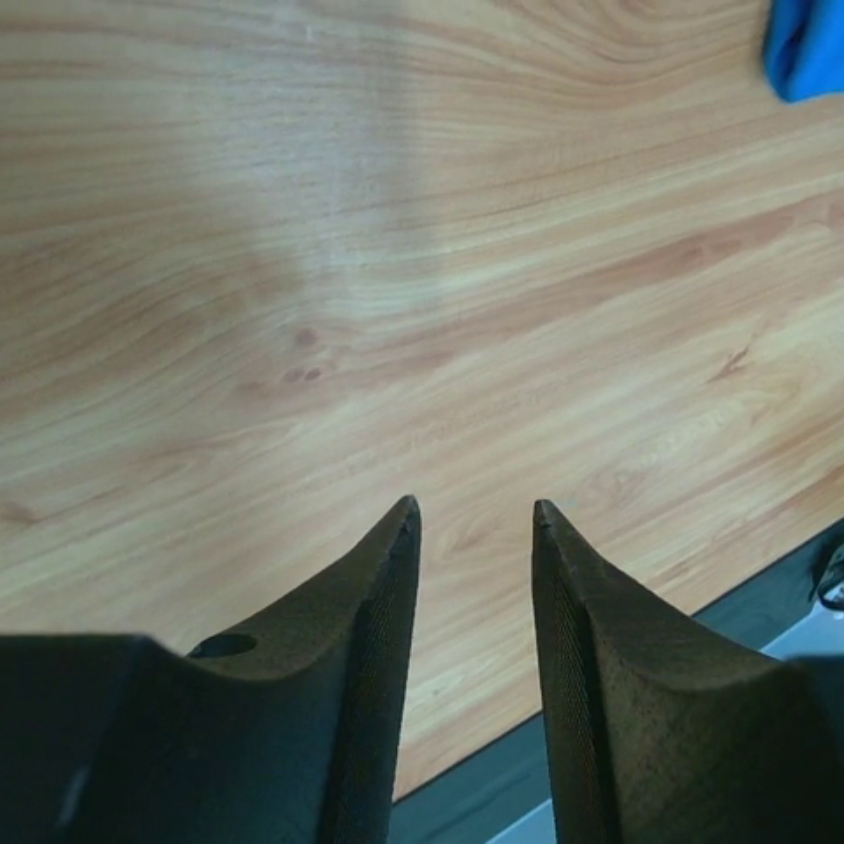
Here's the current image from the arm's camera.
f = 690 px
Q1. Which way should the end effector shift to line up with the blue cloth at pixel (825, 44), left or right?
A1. right

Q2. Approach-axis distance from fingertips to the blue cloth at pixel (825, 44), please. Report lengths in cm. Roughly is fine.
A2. 13 cm

